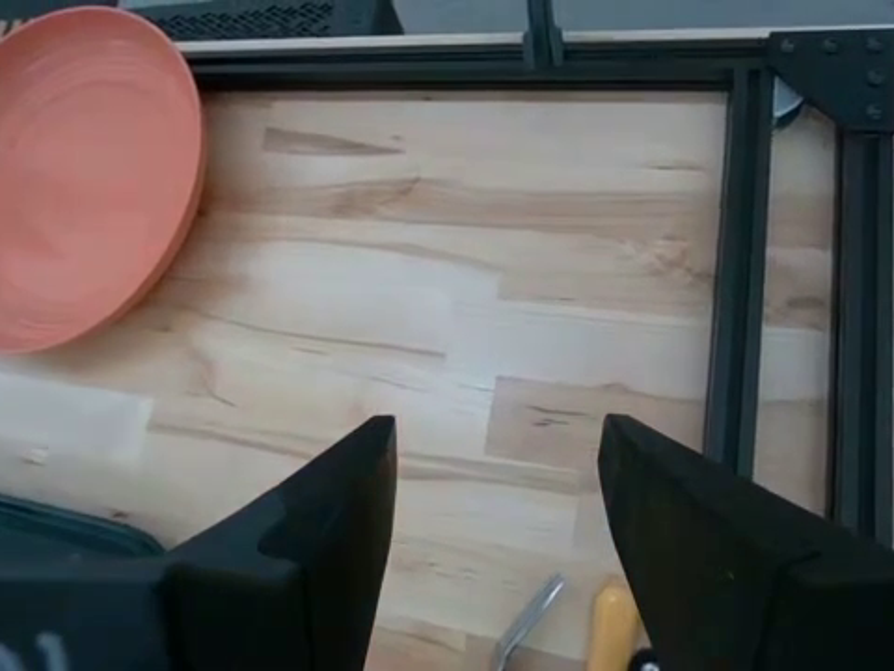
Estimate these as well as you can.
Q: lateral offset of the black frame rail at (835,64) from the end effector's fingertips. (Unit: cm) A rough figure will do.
right by 19

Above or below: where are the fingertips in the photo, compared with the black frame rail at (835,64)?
below

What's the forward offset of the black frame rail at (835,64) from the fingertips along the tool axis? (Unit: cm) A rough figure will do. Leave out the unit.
25

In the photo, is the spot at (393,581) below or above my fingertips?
below

